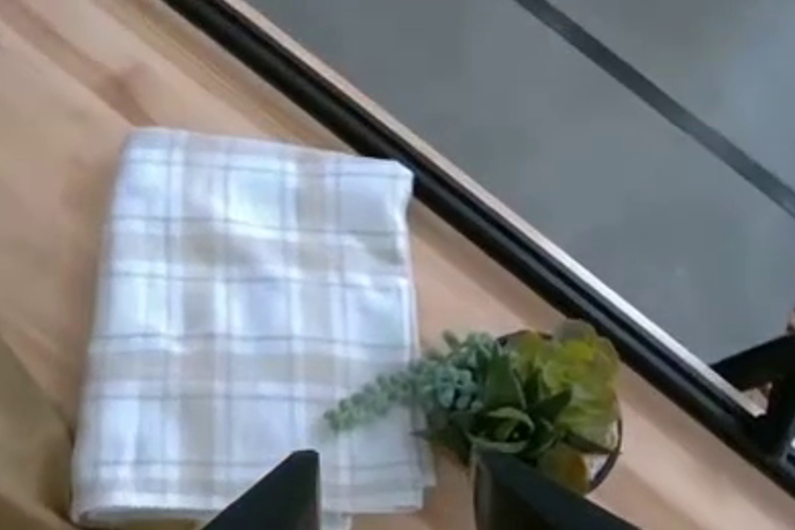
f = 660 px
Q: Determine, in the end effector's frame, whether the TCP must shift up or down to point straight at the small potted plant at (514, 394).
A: down
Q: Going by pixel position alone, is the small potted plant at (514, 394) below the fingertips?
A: no
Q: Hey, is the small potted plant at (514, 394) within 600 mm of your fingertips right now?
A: yes
